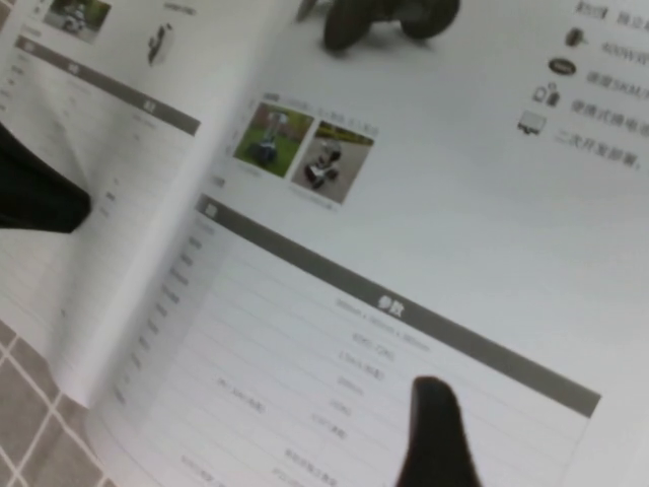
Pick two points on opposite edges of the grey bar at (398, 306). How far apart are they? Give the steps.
True span ≈ 17.4 cm
Edge pixels: (197, 205), (596, 407)
Apparent span = √((596 − 197)² + (407 − 205)²) = 447 px
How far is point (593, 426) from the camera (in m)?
0.184
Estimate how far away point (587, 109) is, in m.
0.202
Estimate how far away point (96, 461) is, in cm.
29.0
